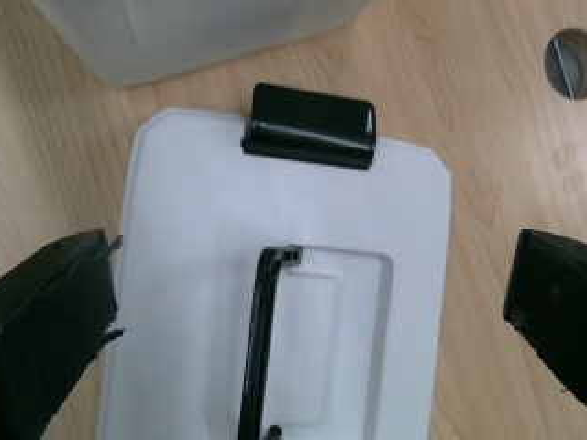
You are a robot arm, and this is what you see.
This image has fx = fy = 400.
Compare point <531, 66> with point <369, 314>: which one is closer to the camera?
point <369, 314>

Compare point <186, 233> with point <428, 418>: which one is closer to the camera?
point <186, 233>

Depth of point <219, 195> from the viewer? I need it in centimetres.
20.0 cm

How far is point <420, 391> from me, looking through this camera? I need it in centimetres.
22.7 cm

From where this photo was taken, how far away is point <57, 204>? I need it in centimetres.
20.9 cm

